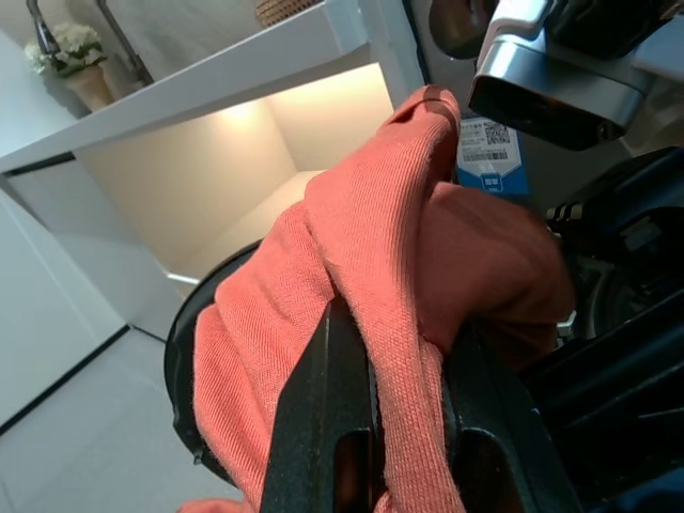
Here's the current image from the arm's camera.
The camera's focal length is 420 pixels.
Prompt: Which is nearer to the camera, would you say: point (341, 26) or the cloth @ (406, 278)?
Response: the cloth @ (406, 278)

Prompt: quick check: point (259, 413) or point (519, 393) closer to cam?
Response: point (519, 393)

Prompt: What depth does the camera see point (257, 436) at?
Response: roughly 10.8 cm

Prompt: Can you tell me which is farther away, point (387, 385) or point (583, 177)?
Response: point (583, 177)

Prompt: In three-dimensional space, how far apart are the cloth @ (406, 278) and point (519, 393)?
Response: roughly 3.2 cm

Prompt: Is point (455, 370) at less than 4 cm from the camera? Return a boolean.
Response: false

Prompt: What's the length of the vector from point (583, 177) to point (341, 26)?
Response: roughly 21.9 cm

